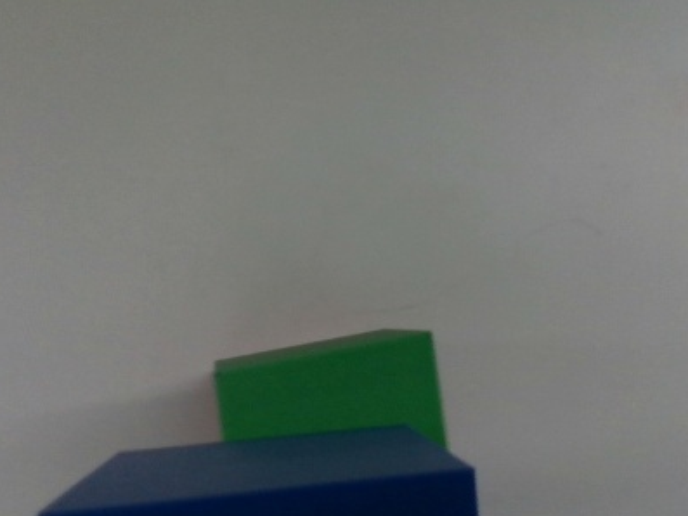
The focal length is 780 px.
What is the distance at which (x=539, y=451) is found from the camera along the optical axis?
0.27 metres

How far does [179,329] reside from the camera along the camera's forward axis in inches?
10.41

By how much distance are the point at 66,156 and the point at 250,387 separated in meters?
0.10

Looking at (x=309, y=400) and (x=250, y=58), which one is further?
(x=250, y=58)

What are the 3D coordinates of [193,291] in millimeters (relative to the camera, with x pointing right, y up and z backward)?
(-50, -11, -264)

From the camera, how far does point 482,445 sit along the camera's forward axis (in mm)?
269

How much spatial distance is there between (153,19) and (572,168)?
149mm

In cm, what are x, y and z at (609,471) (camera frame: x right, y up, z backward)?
(9.2, -7.5, -27.0)

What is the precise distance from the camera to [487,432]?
0.27m

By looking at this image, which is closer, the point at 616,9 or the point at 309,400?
the point at 309,400

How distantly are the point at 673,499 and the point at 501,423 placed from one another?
6.7 centimetres

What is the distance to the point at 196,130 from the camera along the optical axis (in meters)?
0.26

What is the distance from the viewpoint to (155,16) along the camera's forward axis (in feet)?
0.87

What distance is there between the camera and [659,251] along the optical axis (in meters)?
0.27

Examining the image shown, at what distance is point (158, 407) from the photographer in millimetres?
266
